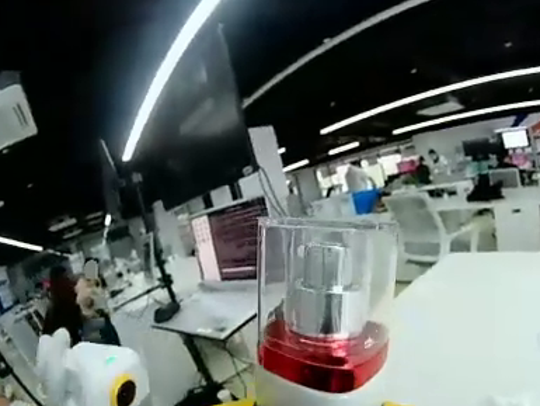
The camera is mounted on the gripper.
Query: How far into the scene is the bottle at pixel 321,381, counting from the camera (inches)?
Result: about 2.8 inches
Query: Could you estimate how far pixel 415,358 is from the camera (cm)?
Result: about 45.1 centimetres
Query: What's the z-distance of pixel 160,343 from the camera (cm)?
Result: about 159.6 centimetres
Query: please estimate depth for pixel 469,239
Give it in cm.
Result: about 171.0 centimetres
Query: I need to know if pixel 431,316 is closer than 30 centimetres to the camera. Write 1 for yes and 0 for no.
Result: 0
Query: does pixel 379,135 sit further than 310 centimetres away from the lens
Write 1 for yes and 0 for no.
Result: 1
